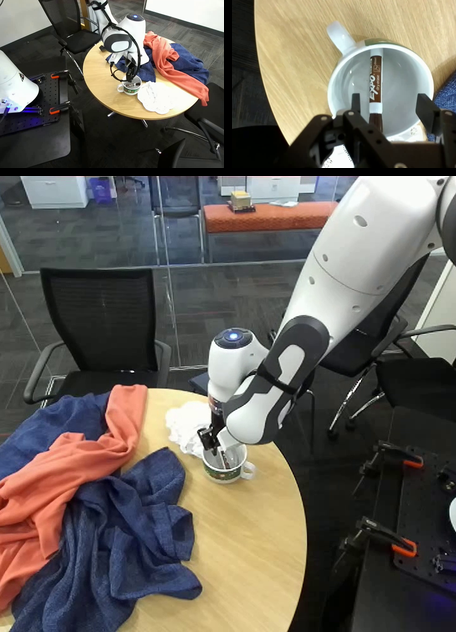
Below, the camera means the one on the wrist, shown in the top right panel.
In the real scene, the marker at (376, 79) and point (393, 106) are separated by 76 millimetres, point to point.
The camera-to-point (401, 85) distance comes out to 252 millimetres.
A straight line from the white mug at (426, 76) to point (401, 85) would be 68 millimetres long.
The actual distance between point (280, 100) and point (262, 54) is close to 77 millimetres.
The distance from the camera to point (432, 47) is 252 millimetres.
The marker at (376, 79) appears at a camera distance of 190 millimetres.
